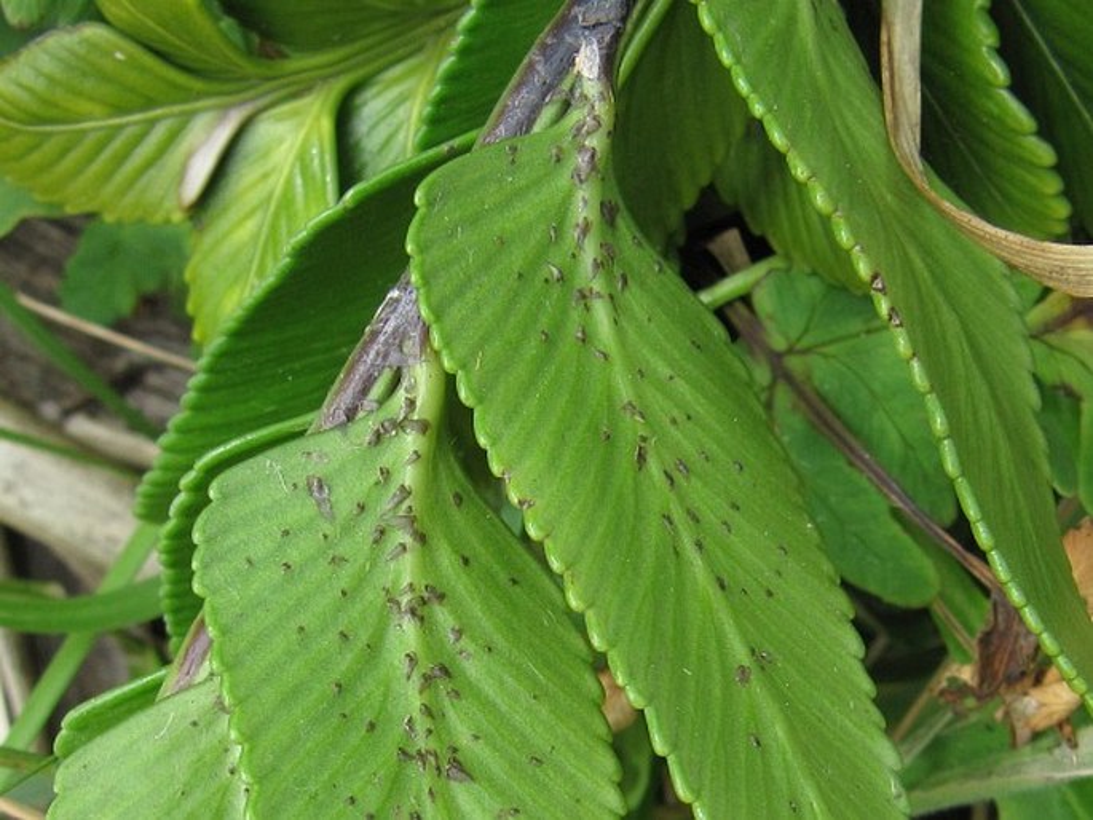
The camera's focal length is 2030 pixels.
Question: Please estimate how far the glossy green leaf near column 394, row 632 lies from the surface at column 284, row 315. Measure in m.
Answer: Estimated: 0.032 metres.

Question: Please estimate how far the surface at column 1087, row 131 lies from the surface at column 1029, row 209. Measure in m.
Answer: Estimated: 0.008 metres.

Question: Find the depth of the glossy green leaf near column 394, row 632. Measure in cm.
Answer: Roughly 13.7 centimetres from the viewpoint.

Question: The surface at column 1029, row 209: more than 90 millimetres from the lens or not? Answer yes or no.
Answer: Yes

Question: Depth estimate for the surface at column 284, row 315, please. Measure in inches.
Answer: 6.2 inches from the camera.

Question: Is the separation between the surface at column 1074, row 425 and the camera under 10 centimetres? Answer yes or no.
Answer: No

